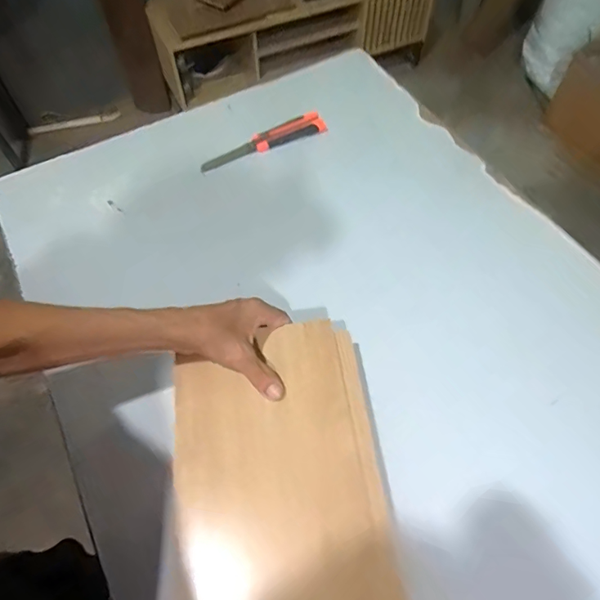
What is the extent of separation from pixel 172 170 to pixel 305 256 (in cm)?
25.3

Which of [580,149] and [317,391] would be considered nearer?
[317,391]

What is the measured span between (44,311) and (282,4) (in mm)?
1763

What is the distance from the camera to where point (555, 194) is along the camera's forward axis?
2.150 metres

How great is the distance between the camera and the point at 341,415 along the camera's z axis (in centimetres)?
46.7

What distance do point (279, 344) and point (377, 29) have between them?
1897 millimetres

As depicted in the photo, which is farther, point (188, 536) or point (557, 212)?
point (557, 212)

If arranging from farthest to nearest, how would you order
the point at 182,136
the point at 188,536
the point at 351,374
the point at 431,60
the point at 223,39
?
the point at 431,60, the point at 223,39, the point at 182,136, the point at 351,374, the point at 188,536

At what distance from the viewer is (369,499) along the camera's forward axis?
435 millimetres

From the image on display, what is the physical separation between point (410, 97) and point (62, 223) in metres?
0.601

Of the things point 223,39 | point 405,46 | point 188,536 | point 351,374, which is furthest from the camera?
point 405,46

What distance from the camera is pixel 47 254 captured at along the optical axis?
642mm

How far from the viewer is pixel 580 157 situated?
206.1 cm

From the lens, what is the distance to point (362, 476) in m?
0.444

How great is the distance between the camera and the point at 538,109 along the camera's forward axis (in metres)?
2.095

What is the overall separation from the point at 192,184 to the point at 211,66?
142.6cm

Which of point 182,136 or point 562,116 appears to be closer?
point 182,136

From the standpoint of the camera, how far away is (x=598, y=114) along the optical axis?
1951 mm

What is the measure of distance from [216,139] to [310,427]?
48.8 cm

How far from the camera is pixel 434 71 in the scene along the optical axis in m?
2.243

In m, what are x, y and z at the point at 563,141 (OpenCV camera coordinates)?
(1.192, -0.719, 2.087)

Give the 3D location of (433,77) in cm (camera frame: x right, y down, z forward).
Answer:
(65.3, -108.8, 225.5)

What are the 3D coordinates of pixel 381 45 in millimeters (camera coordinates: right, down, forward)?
(350, -1097, 1988)
